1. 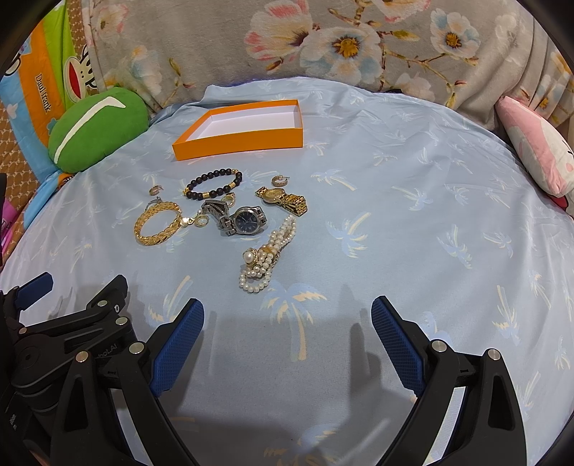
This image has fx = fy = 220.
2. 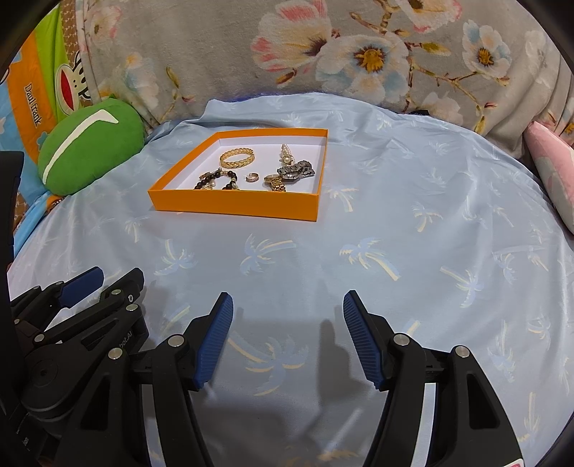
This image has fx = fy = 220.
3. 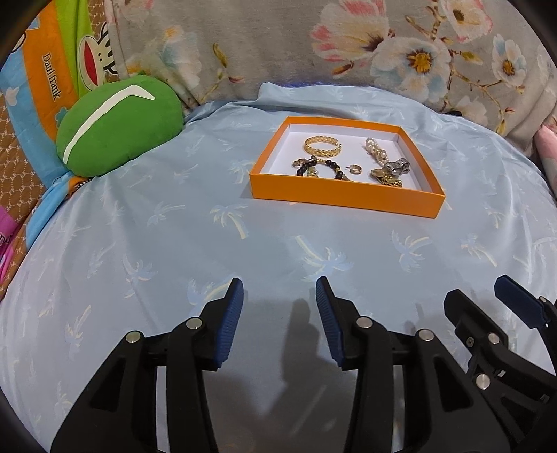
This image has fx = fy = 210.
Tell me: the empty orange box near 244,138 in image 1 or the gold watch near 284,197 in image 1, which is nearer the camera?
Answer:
gold watch
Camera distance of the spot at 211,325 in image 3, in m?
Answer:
0.075
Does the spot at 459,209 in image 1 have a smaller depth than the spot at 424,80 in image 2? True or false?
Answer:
True
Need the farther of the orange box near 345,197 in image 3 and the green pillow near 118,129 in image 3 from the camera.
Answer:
green pillow
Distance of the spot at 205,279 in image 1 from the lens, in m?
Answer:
0.159
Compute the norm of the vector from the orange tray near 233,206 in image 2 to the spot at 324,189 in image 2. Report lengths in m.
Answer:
0.110
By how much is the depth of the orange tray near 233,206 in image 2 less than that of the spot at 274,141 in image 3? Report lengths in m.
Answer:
0.062
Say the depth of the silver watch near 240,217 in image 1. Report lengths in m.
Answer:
0.181
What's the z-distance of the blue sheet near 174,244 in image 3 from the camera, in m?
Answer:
0.189
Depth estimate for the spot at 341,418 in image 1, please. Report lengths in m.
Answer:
0.090
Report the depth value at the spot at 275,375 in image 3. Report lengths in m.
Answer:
0.106
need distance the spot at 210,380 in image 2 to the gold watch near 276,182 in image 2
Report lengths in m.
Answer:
0.211
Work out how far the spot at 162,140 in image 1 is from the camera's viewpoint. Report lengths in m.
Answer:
0.390
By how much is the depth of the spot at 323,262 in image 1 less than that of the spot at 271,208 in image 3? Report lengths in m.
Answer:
0.053
